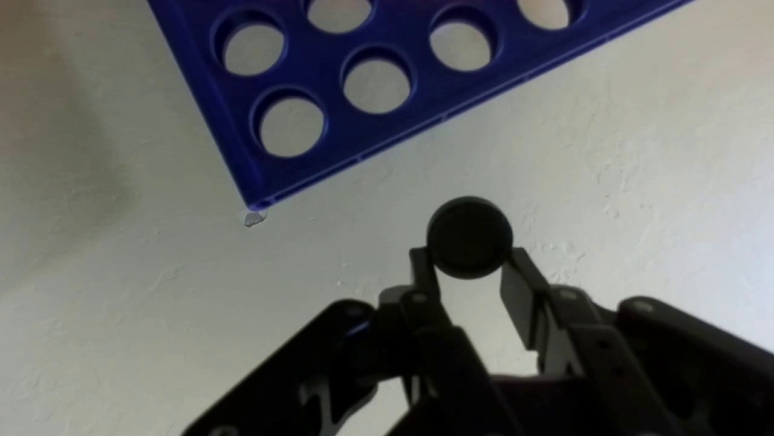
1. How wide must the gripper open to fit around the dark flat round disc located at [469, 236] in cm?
3.2 cm.
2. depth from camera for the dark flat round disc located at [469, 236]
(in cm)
16.9 cm.
